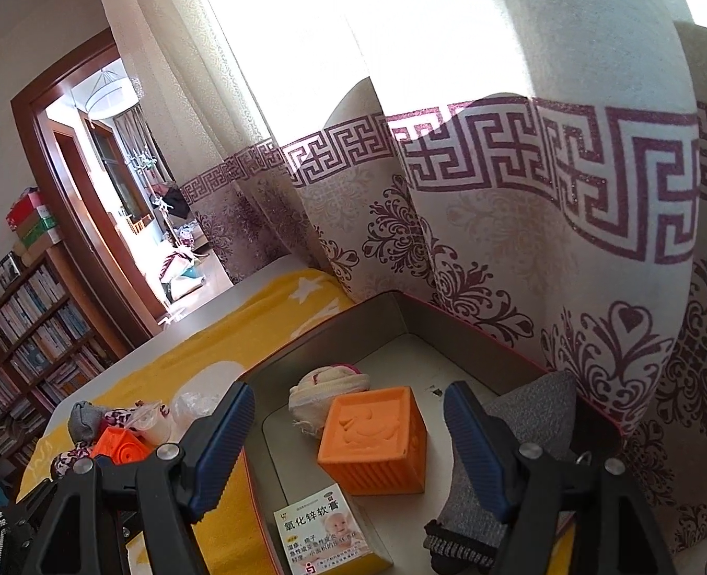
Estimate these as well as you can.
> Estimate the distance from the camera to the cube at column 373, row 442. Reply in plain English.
The distance from the camera to the cube at column 373, row 442 is 16.9 centimeters.
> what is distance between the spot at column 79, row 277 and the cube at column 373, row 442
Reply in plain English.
The distance separating the spot at column 79, row 277 and the cube at column 373, row 442 is roughly 191.8 centimeters.
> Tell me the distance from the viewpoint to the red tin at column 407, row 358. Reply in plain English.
Looking through the camera, the red tin at column 407, row 358 is about 29.2 centimeters away.
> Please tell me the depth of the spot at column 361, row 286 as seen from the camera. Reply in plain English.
The spot at column 361, row 286 is at a depth of 38.5 centimeters.
